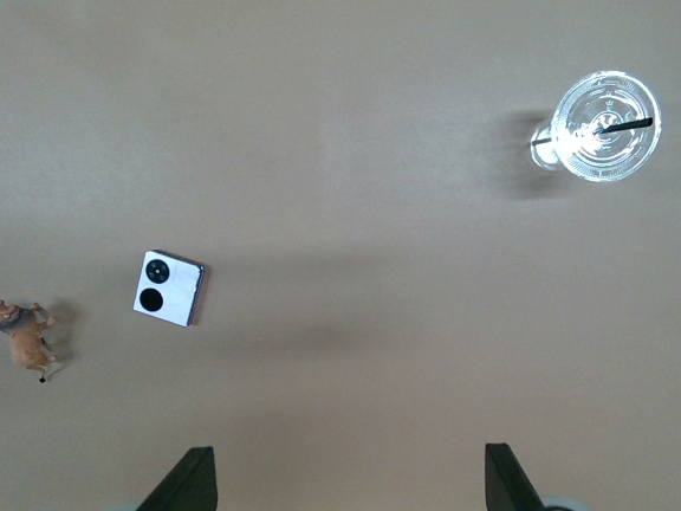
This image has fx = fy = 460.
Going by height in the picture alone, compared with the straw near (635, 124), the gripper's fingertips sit lower.
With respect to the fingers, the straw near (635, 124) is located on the right.
